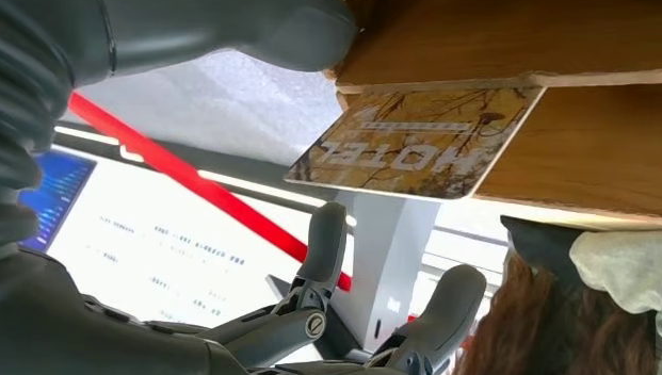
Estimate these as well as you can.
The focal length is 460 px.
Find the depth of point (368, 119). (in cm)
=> ~12.1 centimetres.
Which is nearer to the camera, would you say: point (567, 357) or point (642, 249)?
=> Point (642, 249).
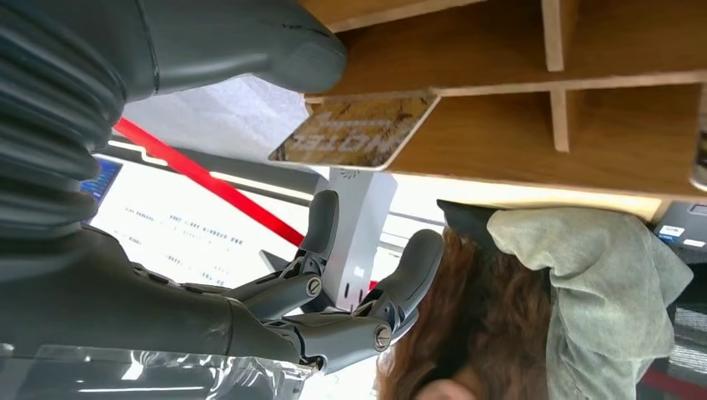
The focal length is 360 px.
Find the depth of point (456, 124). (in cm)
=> ~13.8 centimetres.
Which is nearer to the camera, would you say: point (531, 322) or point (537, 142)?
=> Point (537, 142).
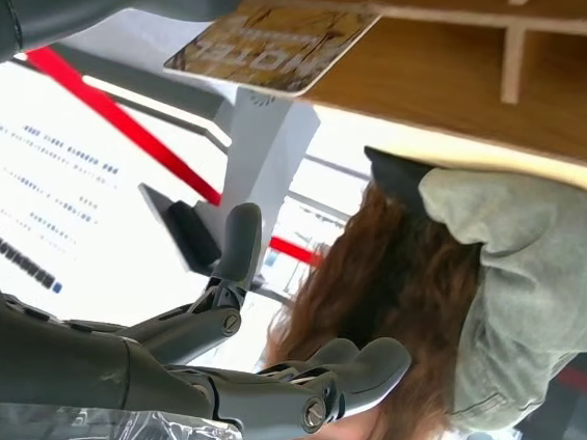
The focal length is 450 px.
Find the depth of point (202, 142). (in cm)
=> ~270.1 centimetres.
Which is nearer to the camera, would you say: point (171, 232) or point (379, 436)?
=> Point (379, 436).
